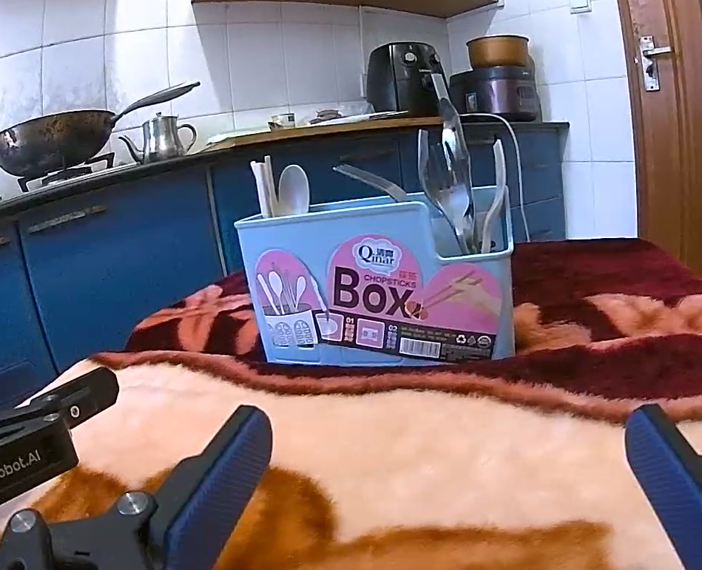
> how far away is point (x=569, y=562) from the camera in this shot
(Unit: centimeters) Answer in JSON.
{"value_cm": 11.9}
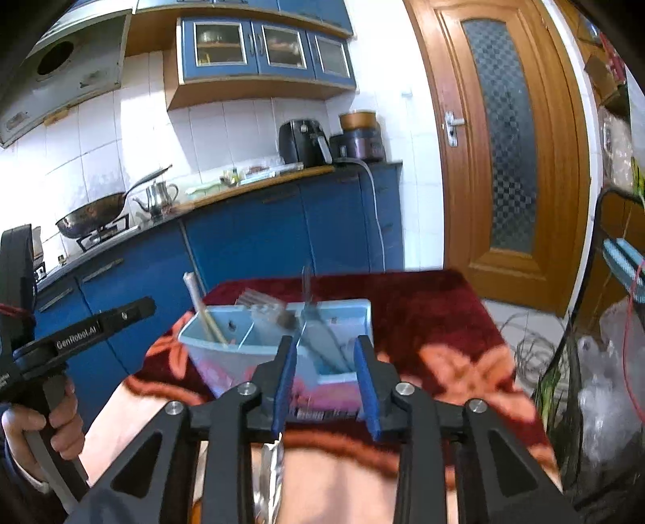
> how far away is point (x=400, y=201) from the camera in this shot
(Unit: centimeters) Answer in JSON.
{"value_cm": 145.2}
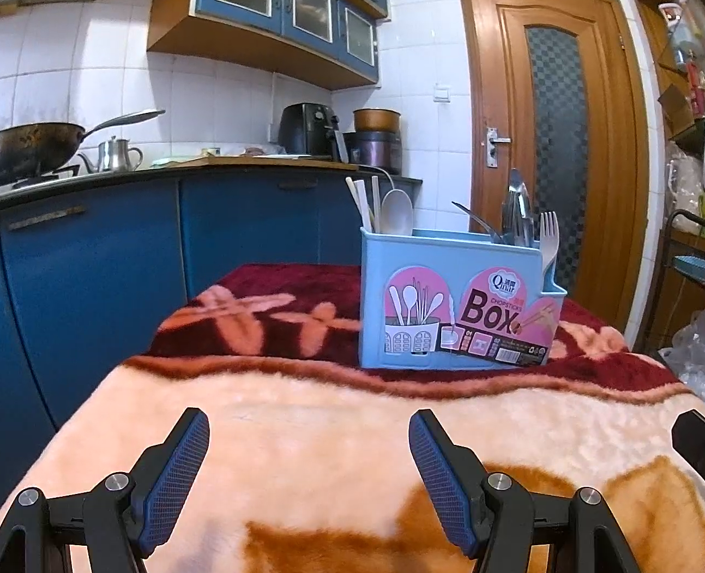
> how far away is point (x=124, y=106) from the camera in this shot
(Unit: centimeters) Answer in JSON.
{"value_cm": 82.3}
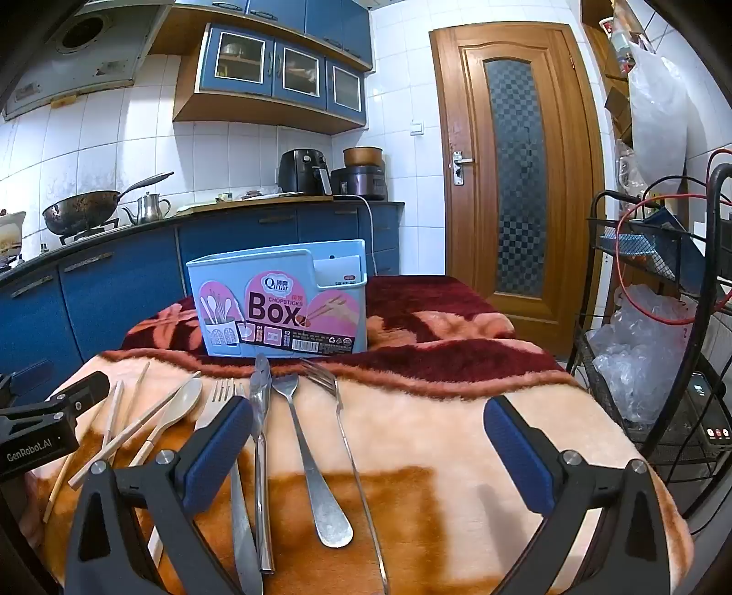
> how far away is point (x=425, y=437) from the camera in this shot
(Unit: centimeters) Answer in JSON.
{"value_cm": 16.4}
